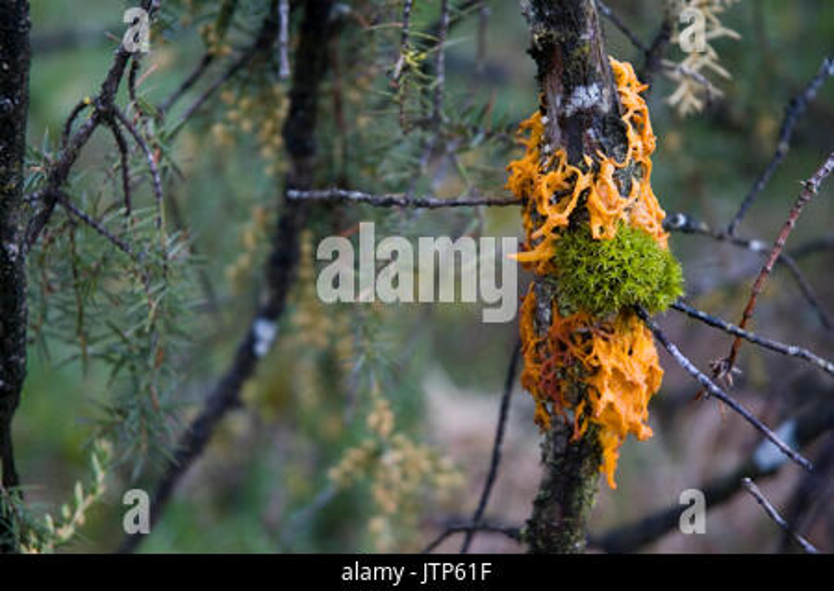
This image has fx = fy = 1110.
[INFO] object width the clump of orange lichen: 3 cm
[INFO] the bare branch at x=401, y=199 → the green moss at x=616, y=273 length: 6 cm
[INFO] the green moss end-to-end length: 3 cm
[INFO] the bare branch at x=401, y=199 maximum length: 6 cm
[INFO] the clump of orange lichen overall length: 10 cm
